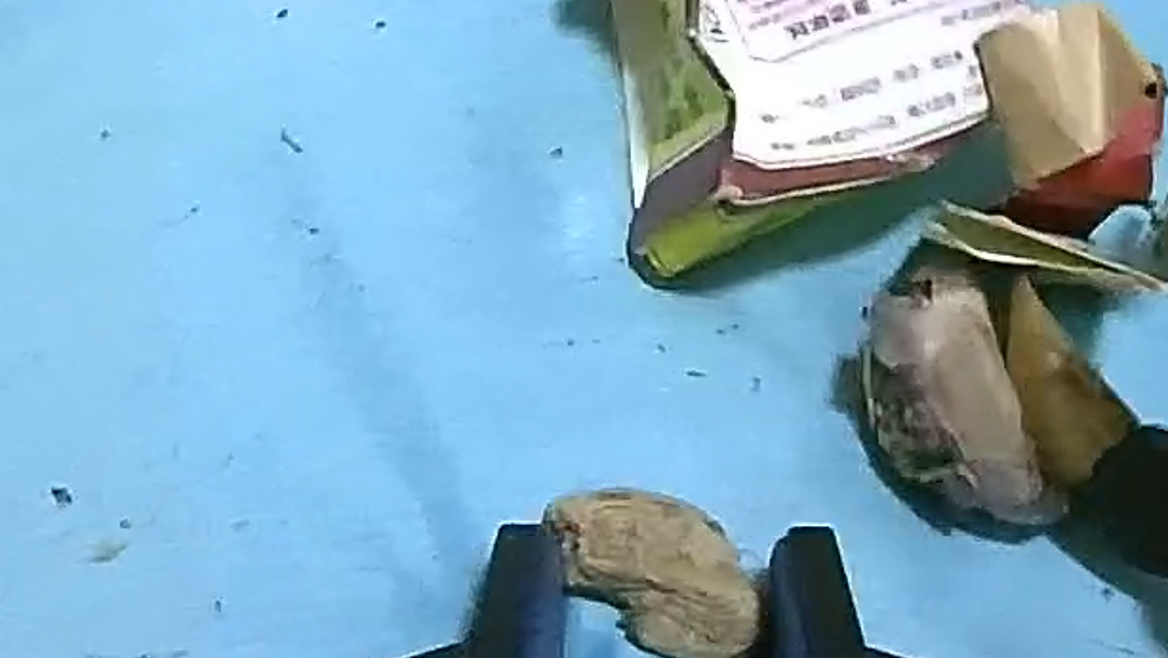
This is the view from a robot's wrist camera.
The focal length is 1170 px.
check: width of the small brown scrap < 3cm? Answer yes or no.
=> Yes.
